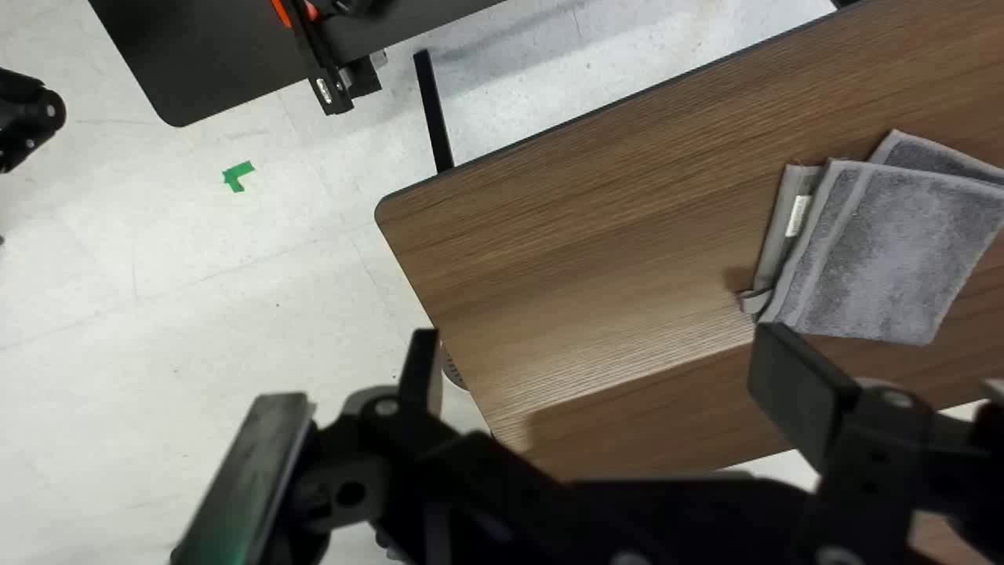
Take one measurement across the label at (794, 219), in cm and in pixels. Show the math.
Real size: about 4.1 cm
Endpoints: (788, 237), (804, 195)
Size in pixels = sqrt((804 - 788)^2 + (237 - 195)^2) = 45 px
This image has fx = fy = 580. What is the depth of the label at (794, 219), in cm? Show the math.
Distance from the camera = focal length * real size / size in pixels = 580 * 4.1 / 45 = 52.8 cm
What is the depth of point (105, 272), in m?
1.461
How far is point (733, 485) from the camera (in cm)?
9.3
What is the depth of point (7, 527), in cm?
194.7
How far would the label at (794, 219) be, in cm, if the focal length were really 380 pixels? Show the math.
Distance from the camera = focal length * real size / size in pixels = 380 * 4.1 / 45 = 34.6 cm
